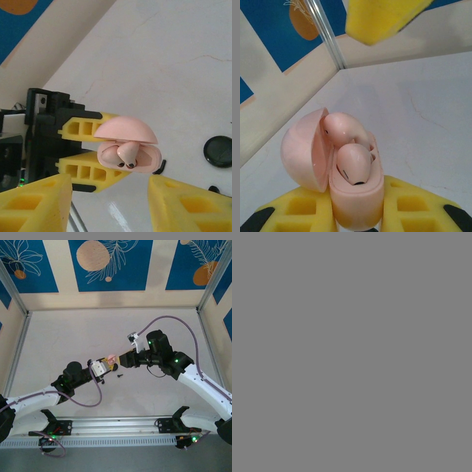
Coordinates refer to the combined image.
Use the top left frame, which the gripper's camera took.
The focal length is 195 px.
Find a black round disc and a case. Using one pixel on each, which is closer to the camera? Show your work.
Black round disc: at (221, 151), depth ≈ 28.7 cm
Case: at (145, 163), depth ≈ 12.0 cm
Depths: 12.0 < 28.7
Closer to the camera: case
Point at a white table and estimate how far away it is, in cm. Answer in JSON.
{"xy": [197, 84], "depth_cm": 37.1}
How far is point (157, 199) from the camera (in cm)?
7.7
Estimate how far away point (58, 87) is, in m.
0.616
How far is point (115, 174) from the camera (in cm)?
14.2
